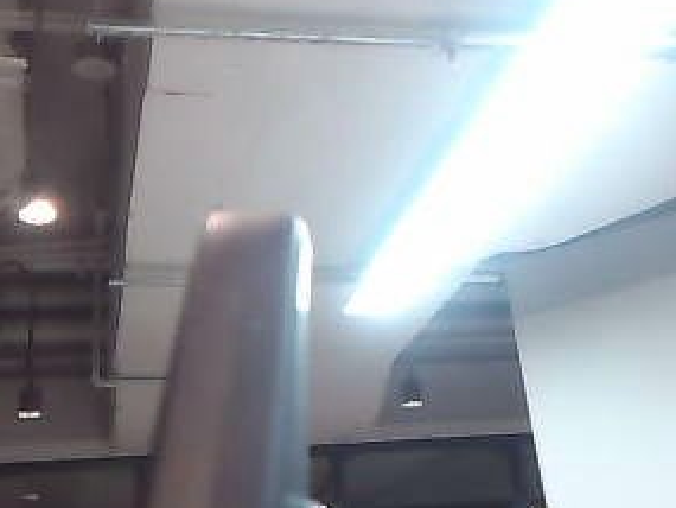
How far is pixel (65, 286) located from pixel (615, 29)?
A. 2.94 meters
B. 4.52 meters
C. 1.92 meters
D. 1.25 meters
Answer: A.
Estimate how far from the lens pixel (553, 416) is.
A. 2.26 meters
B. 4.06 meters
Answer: B.
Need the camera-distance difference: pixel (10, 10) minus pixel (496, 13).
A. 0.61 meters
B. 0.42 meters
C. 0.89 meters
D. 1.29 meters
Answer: B.
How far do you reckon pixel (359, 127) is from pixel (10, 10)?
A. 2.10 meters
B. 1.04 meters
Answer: B.
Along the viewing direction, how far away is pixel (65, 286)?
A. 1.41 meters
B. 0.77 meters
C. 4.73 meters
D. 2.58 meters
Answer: C.
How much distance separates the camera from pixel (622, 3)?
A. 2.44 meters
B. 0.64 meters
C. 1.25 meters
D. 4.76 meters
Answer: A.
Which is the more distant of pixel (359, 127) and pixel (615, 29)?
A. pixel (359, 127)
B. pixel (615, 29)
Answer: A.
